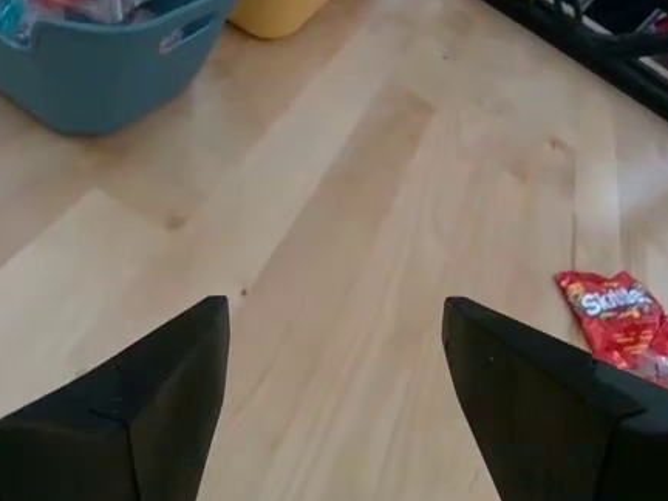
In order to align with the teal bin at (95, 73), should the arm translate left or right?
Left.

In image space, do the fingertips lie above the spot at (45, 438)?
Yes.

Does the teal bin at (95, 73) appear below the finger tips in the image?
No.

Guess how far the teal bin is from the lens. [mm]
About 223 millimetres.

